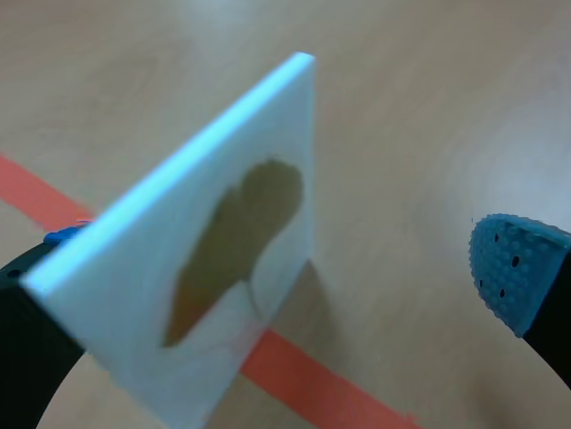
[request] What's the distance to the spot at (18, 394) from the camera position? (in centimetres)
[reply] I'd say 7.0 centimetres.
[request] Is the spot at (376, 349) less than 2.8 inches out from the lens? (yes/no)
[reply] no
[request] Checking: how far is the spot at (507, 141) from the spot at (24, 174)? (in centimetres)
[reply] I get 25.6 centimetres.
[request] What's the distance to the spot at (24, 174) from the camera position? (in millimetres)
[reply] Depth: 210 millimetres.
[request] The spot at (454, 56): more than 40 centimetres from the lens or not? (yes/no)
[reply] no
